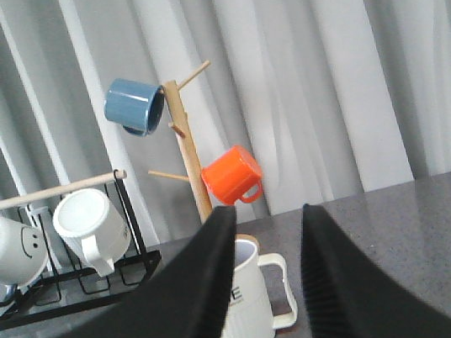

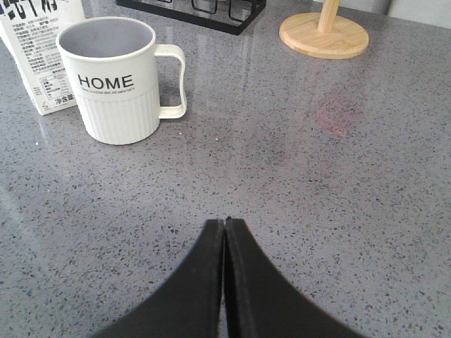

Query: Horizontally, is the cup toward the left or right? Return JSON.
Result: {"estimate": "left"}
